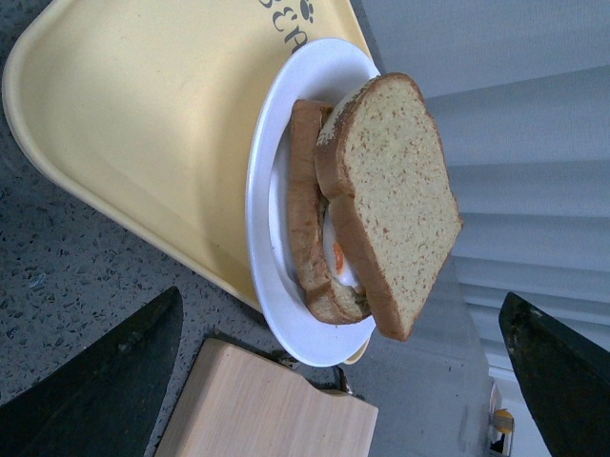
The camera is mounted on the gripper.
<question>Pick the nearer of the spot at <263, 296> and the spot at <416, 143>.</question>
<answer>Should be the spot at <263, 296>.</answer>
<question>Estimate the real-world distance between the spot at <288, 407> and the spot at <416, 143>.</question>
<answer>The distance is about 178 mm.</answer>
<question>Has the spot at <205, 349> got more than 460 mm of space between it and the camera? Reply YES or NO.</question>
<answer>NO</answer>
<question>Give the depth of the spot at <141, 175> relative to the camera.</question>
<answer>About 157 mm.</answer>
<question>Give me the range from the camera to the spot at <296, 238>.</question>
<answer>211 mm or so.</answer>
